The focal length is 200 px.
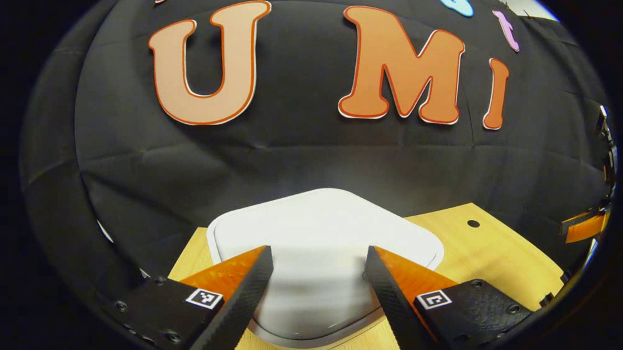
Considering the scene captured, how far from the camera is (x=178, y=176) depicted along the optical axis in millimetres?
461

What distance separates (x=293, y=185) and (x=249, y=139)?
0.568 ft

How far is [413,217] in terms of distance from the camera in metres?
0.653

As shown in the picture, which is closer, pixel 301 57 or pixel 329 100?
pixel 301 57

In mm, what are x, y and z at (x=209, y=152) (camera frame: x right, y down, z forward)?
(-252, -60, 446)

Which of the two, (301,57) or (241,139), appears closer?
(301,57)

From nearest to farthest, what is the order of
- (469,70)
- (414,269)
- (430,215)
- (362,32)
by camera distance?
(414,269), (362,32), (469,70), (430,215)

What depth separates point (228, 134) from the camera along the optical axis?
0.417 meters

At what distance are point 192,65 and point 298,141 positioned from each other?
322mm

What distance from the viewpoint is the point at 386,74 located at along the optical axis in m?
0.374

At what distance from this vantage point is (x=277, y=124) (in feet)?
1.369

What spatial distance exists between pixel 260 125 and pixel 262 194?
21.0 cm

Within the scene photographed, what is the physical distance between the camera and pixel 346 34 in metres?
0.322

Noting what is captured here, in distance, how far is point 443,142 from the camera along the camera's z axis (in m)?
0.491

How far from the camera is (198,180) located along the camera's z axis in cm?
48.5

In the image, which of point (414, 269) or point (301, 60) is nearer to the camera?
point (414, 269)

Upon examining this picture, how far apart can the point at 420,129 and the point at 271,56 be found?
41.2 cm

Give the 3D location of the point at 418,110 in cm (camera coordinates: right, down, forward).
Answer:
(26.9, -18.3, 42.8)

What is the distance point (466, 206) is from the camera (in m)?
0.678

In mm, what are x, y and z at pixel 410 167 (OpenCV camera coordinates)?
(283, -21, 523)

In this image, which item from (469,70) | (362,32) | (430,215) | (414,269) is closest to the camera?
(414,269)

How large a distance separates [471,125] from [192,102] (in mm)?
779

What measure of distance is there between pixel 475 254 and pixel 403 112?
536 millimetres
